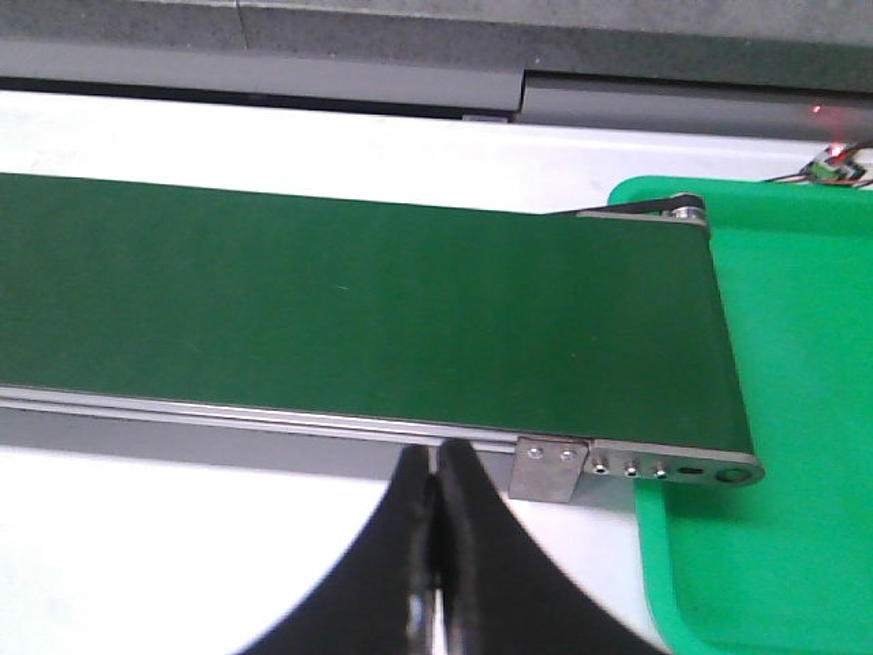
Q1. How should I move — left/right, up/down — so the gripper aims at the green tray at column 759, row 569?
A1. 16.3 cm to the right, 17.5 cm down

Q2. How far ahead along the tool axis is the green tray at column 759, row 569 from the TCP?
A2. approx. 18.2 cm

